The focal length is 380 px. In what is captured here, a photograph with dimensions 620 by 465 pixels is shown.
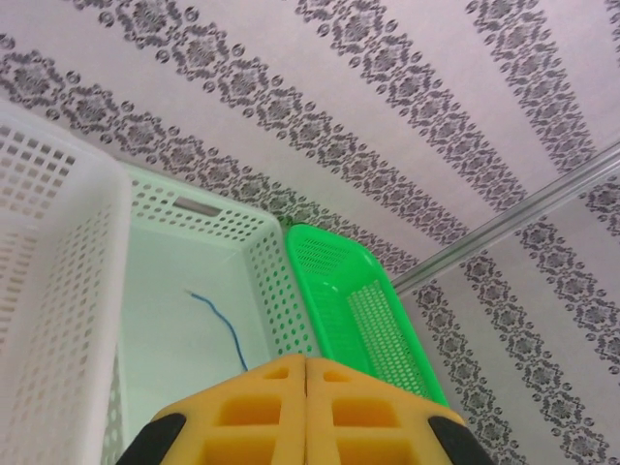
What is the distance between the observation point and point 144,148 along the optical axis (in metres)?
0.494

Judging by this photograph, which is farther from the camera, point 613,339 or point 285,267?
point 613,339

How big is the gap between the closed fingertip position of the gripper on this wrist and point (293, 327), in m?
0.417

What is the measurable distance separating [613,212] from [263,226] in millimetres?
652

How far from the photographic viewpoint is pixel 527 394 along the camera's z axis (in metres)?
0.710

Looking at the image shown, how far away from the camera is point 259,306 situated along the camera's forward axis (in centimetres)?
54.8

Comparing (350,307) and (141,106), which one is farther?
(350,307)

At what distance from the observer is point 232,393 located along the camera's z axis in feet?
0.236

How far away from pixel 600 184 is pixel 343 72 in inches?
23.40

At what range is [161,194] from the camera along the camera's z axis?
451mm

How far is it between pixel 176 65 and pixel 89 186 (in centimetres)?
16.6

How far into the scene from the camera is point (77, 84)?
1.349 feet

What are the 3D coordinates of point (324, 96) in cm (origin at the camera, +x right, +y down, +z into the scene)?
(2.7, -18.1, 49.4)

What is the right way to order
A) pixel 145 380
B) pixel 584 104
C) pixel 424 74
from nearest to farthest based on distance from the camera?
pixel 145 380
pixel 424 74
pixel 584 104

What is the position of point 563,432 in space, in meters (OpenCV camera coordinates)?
(0.453, 0.343, 0.657)

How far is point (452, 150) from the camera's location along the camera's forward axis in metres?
0.632

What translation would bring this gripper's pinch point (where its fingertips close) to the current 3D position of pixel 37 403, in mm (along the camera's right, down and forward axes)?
(-187, 83, 169)

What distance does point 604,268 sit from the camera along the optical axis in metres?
0.686

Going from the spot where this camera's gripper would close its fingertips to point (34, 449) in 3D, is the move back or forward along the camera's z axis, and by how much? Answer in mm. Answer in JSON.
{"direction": "forward", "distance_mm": 147}

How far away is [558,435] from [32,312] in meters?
0.811

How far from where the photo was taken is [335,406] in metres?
0.071

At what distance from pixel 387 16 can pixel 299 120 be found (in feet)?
0.532

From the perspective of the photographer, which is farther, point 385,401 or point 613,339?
point 613,339

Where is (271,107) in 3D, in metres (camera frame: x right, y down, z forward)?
(-0.041, -0.165, 0.490)

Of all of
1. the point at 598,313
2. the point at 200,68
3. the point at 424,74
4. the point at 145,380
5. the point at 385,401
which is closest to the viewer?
the point at 385,401

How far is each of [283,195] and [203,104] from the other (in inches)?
8.07

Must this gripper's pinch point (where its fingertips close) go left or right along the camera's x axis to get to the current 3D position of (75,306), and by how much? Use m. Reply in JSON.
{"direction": "left", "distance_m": 0.181}
